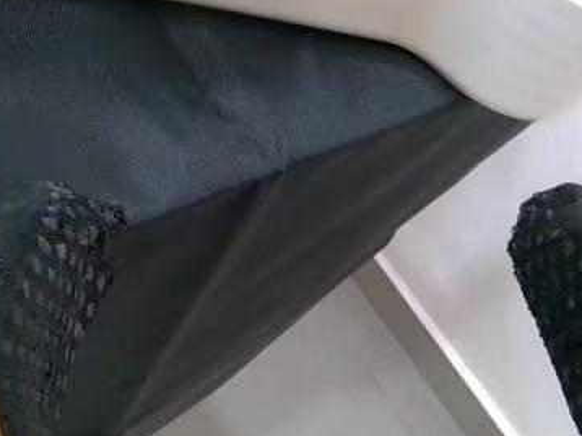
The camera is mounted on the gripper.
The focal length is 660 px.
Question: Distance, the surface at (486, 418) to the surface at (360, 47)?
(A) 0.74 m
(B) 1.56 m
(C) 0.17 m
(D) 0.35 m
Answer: A

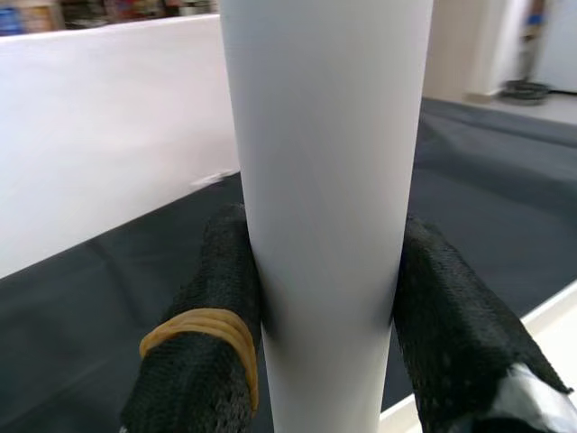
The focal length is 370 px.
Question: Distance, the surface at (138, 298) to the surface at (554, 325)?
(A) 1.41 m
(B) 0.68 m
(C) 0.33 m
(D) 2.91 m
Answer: C

